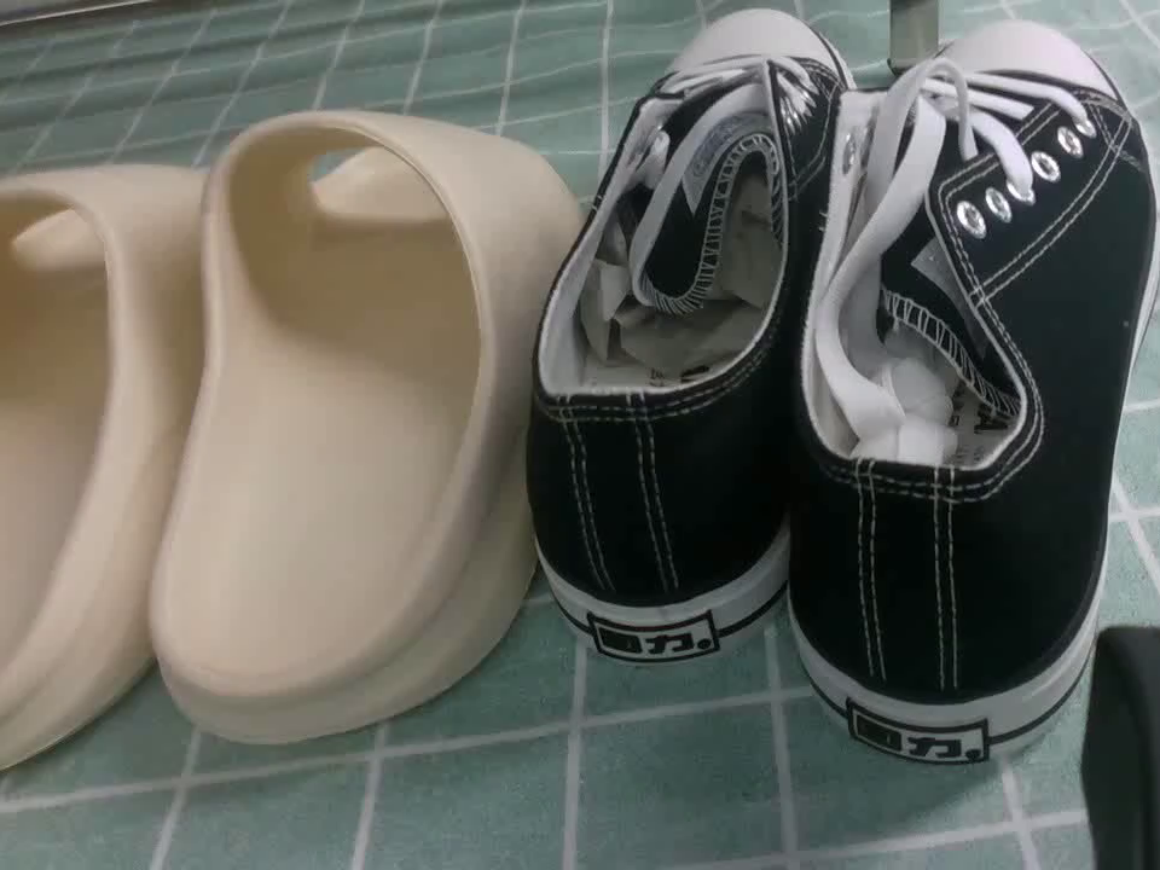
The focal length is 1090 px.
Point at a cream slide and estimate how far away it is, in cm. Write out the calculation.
Pixel: (63, 249)
Edge pixels: (80, 170), (80, 726)
Size in pixels = 726 − 170 = 556 px
True size ≈ 16.0 cm
Distance from the camera = focal length × true size ÷ size in pixels = 1090 × 16.0 ÷ 556 = 31.4 cm
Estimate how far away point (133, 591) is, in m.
0.28
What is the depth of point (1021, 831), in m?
0.23
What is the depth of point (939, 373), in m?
0.22
